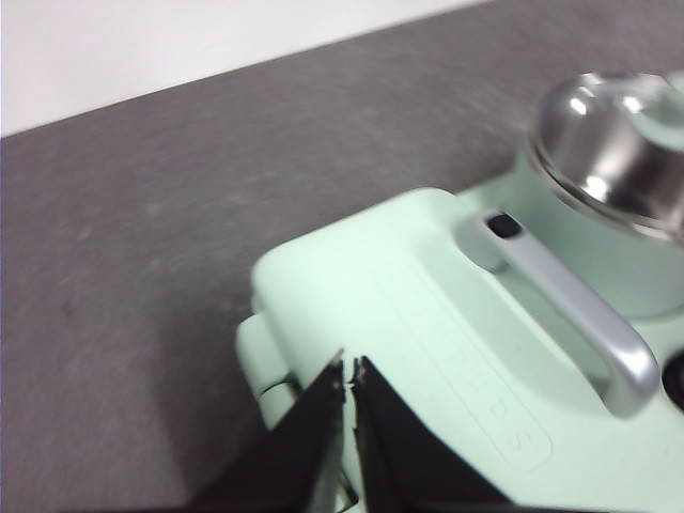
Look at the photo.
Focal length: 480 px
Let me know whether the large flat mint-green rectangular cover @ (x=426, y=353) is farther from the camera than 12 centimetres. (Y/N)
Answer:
Y
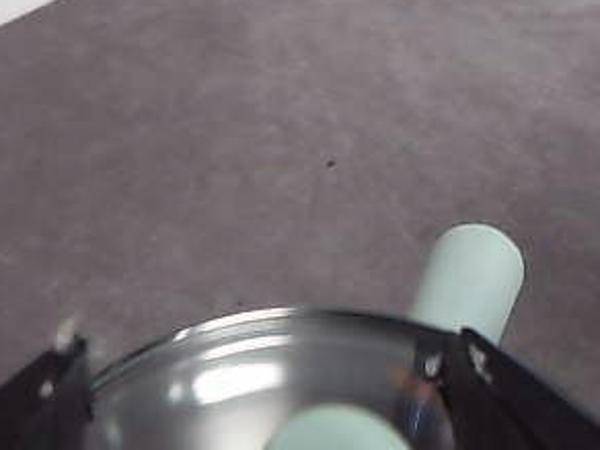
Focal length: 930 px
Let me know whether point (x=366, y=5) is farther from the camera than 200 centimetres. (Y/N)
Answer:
N
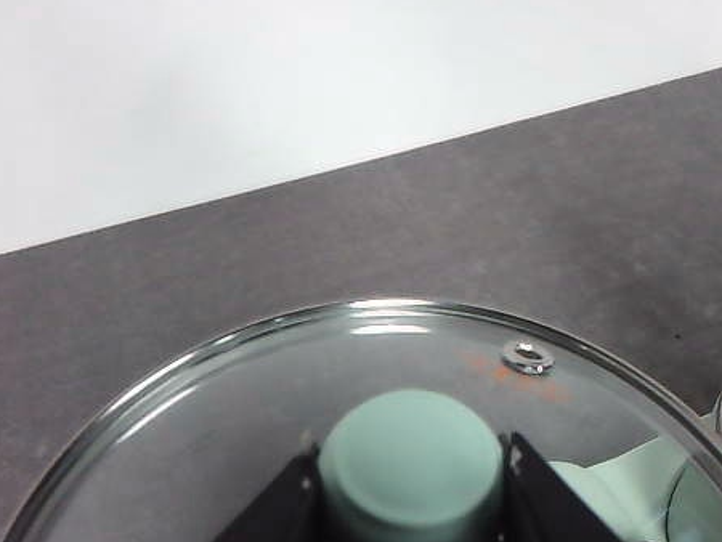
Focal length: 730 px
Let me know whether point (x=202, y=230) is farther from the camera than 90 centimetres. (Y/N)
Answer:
N
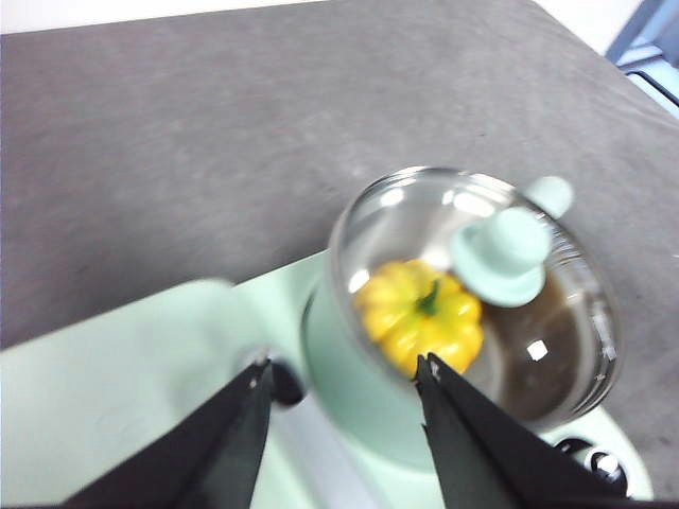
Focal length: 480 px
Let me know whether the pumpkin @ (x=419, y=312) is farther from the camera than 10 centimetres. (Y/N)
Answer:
Y
